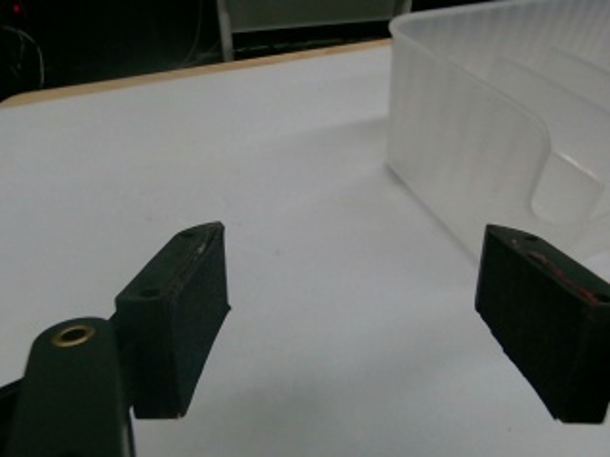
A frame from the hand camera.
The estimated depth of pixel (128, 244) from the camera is 23.5 cm.
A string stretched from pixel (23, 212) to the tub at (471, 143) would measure 25.8 cm.
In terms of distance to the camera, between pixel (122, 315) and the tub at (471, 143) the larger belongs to the tub at (471, 143).
